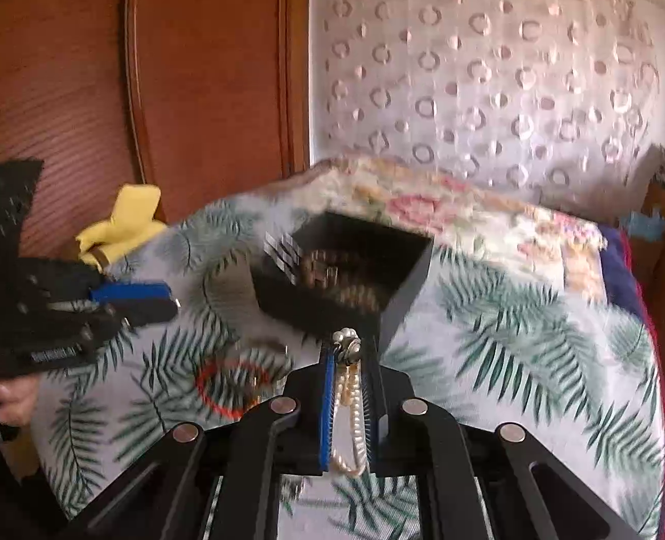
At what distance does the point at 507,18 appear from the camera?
1184 mm

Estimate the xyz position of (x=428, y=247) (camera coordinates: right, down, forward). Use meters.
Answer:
(0.088, -0.020, 0.280)

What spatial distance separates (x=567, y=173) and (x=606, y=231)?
0.73 meters

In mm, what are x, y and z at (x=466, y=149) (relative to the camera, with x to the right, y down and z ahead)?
(857, -778, 1801)

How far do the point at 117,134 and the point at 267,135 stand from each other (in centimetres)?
68.2

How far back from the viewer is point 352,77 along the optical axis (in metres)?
1.92

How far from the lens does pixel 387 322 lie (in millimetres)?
234

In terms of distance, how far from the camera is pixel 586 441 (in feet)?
0.52

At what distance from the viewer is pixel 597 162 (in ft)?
4.36

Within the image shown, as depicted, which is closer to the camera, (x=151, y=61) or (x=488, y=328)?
(x=488, y=328)

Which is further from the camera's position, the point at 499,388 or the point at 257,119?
the point at 257,119

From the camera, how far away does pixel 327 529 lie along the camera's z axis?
144 mm

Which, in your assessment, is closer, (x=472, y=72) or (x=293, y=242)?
(x=293, y=242)

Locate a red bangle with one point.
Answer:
(232, 388)

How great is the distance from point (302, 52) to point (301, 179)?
4.348 ft

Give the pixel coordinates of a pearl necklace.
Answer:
(350, 403)

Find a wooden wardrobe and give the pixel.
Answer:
(94, 76)

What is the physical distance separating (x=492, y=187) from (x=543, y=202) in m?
0.37

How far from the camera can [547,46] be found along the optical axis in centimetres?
115.3

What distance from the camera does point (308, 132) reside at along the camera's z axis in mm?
2290
